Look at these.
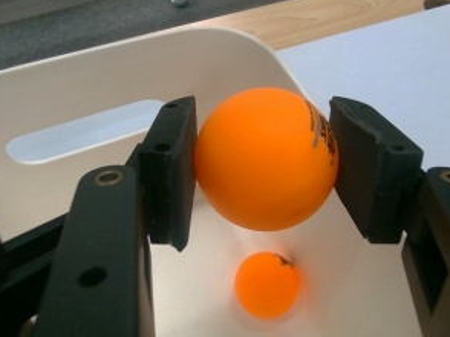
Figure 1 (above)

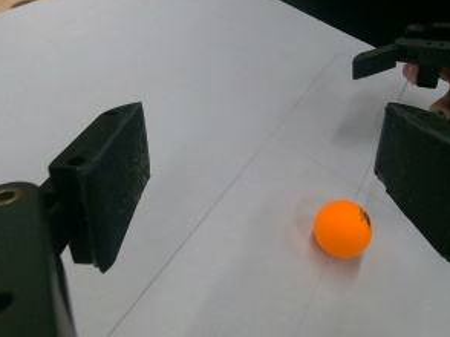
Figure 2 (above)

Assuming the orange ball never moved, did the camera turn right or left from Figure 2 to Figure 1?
right
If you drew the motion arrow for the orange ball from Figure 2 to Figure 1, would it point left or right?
left
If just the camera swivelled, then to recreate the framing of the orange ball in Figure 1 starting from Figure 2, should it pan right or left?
right
